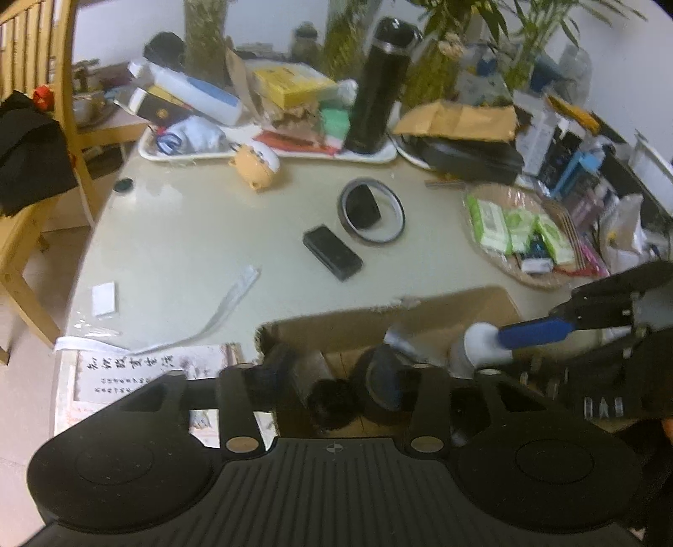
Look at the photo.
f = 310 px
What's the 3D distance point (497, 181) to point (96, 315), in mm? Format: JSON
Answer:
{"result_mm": 620}
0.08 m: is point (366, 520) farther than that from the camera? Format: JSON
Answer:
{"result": false}
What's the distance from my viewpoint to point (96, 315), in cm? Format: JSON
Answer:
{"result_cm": 24.5}
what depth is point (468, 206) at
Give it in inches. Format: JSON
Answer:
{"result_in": 17.2}
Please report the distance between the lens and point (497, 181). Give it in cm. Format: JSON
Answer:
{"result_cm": 48.7}
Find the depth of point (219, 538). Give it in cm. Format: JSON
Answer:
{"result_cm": 3.5}
